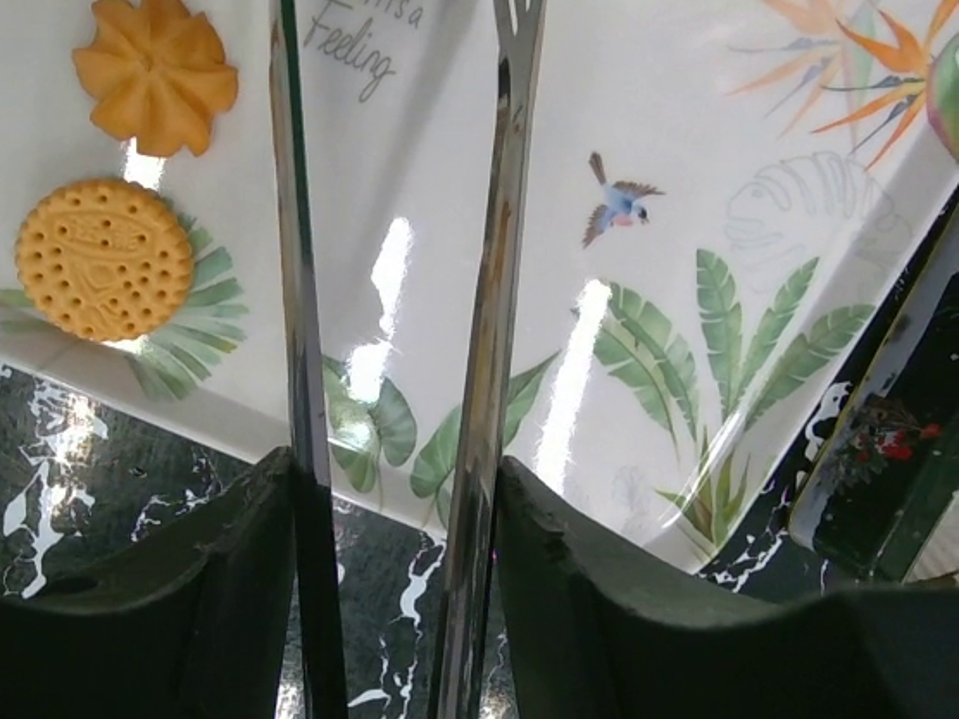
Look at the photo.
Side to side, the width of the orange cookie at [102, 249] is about 4.5cm.
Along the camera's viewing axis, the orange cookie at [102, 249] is 19.0cm out.
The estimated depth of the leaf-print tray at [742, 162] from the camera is 23.7cm.
